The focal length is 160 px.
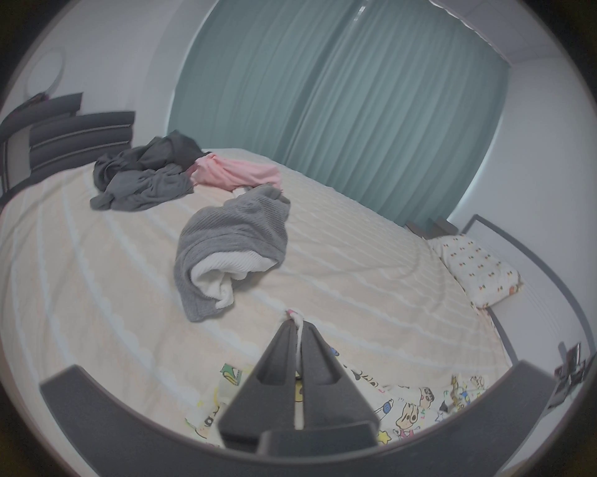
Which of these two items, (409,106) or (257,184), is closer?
(257,184)

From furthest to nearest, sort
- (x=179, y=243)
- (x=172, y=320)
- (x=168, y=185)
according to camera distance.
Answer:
(x=168, y=185), (x=179, y=243), (x=172, y=320)

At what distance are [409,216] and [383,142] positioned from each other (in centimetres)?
75.6

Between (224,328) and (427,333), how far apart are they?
408mm

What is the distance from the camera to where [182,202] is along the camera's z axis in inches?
12.83

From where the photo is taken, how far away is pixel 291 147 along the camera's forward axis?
1304mm

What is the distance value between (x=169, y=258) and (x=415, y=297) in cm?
56.1

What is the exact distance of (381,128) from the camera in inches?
42.18

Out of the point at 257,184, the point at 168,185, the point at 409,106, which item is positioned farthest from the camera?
the point at 409,106

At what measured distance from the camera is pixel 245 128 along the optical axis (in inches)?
51.14

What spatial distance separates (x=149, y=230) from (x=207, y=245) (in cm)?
17.7

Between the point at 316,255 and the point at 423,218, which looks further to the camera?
the point at 423,218

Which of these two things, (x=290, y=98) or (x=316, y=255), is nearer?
(x=316, y=255)

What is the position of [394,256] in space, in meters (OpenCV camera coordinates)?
(0.365, 0.070, 0.549)

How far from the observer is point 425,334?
26.4cm

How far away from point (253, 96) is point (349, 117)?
0.88m

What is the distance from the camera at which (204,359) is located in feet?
0.42

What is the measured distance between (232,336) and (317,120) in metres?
1.50

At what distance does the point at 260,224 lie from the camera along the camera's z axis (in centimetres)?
21.7

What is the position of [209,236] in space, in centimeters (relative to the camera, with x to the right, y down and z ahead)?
(-9.9, -0.2, 16.7)

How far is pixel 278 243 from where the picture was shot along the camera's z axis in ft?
0.88

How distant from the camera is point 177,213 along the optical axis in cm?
28.7

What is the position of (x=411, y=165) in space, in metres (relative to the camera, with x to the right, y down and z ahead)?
(0.993, -0.630, 1.148)
